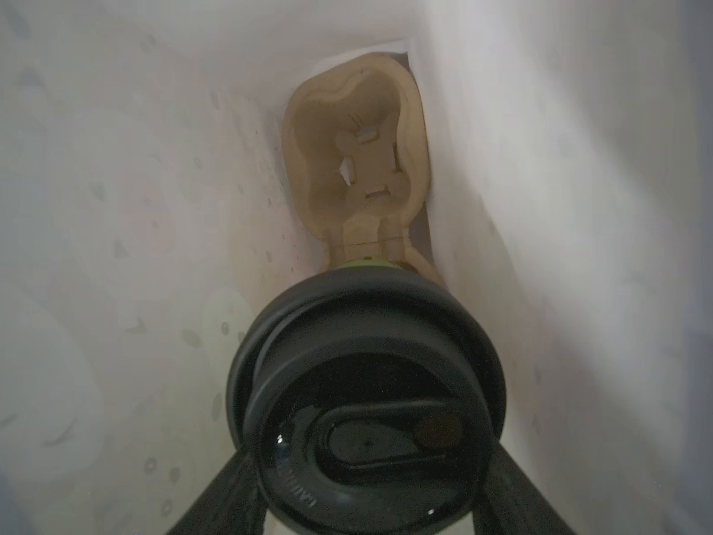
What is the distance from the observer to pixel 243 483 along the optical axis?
71 millimetres

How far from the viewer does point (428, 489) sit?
7.8 cm

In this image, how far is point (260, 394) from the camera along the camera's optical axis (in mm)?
68

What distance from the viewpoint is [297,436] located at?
0.243 ft

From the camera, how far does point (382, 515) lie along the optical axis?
0.08m

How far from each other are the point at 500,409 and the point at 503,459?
12 millimetres

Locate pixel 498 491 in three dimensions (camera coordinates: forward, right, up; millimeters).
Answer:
(73, 34, -51)

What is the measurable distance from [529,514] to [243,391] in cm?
7.1

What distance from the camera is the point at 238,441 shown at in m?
0.08

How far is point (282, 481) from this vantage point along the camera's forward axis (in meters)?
0.07

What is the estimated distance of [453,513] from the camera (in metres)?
0.08

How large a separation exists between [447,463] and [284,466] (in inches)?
1.66

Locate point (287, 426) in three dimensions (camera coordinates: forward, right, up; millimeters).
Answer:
(73, -17, -37)
